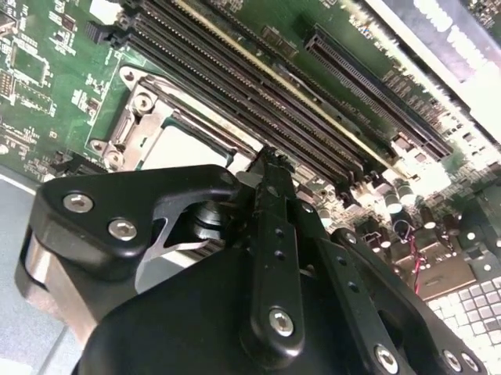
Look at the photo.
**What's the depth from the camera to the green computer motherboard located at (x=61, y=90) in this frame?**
16.5 centimeters.

